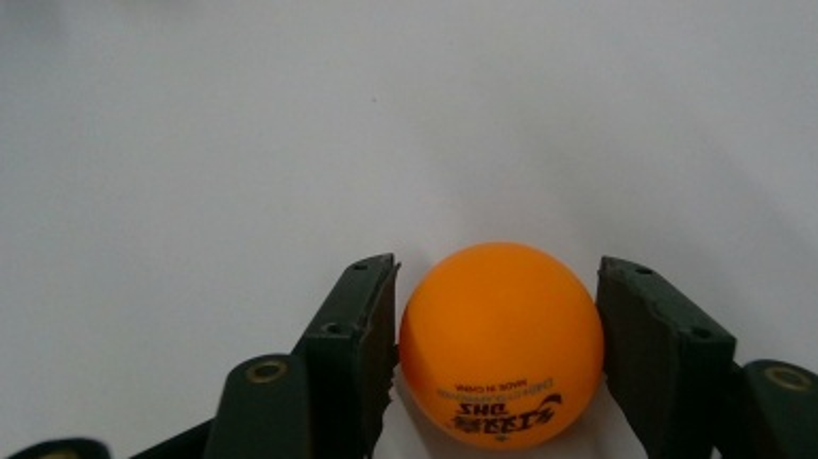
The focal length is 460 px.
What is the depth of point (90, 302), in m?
0.12
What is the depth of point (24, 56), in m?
0.16
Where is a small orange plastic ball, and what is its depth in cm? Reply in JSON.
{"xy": [502, 343], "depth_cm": 6.5}
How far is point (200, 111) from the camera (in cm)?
14.8
